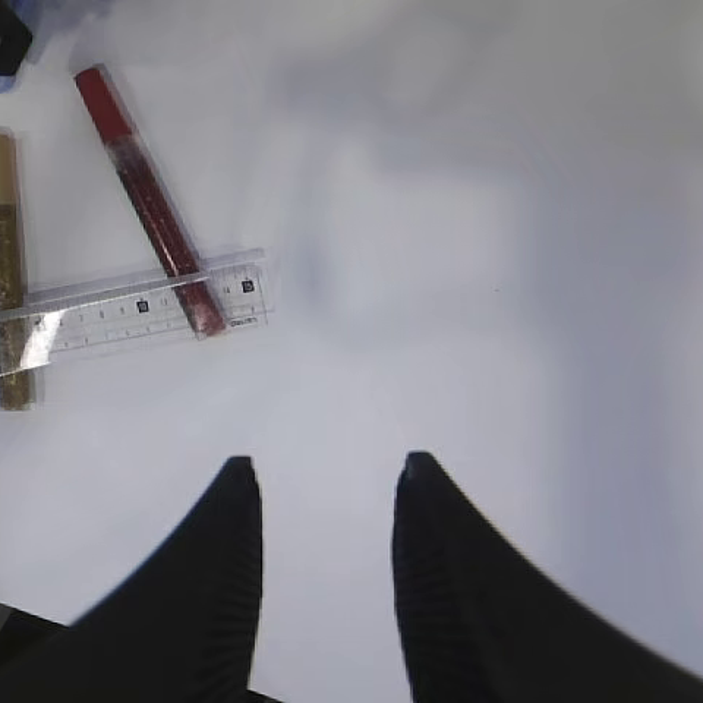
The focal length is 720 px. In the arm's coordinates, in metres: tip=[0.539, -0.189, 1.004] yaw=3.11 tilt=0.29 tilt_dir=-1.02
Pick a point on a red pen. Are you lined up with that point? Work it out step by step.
Red pen: at (126, 153)
Spot straight below the gripper: (386, 295)
Gap right in the picture ≈ -0.118 m
Gap up in the picture ≈ 0.063 m
Picture right, in the arm's axes = (cos(yaw), sin(yaw)) = (cos(3.11), sin(3.11)) = (-1.000, 0.032)
Picture up, in the arm's axes = (-sin(yaw), cos(yaw)) = (-0.032, -1.000)
Move = gap right * picture right + gap up * picture up = -0.118 * (-1.000, 0.032) + 0.063 * (-0.032, -1.000) = (0.116, -0.067) m
New position = tip + move = (0.539, -0.189) + (0.116, -0.067) = (0.655, -0.256) m
Distance to move = sqrt(0.116^2 + (-0.067)^2) = 0.134 m
Lined up (within 0.02 m)? 0.134 >= 0.02, so no
